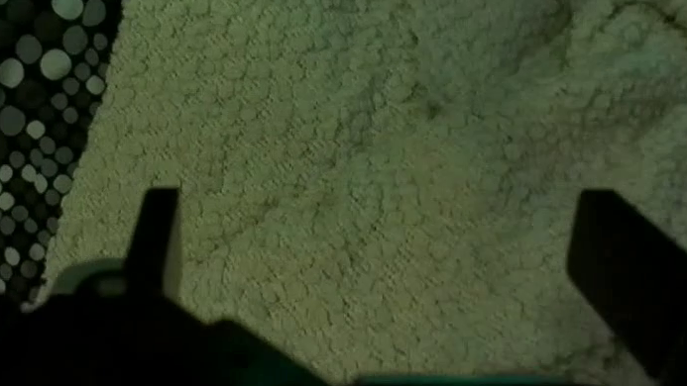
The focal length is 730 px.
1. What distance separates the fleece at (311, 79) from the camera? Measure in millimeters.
482
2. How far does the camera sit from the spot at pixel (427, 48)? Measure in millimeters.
504
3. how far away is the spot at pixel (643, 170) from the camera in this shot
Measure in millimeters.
456
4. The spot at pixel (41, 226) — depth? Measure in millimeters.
499
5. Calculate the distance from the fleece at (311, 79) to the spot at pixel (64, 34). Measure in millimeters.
180
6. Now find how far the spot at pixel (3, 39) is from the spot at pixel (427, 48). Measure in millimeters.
297
